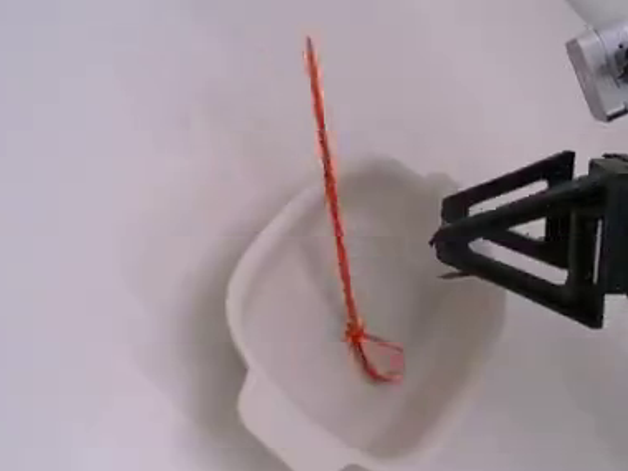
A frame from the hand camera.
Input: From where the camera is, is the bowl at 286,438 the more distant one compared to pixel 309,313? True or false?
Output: false
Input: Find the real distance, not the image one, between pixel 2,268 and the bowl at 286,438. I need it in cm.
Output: approximately 15.1 cm
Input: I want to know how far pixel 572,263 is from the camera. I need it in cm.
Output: approximately 27.5 cm
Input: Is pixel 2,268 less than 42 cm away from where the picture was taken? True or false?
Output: true
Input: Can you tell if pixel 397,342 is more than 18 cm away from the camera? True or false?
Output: true
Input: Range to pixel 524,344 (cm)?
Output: approximately 46.3 cm
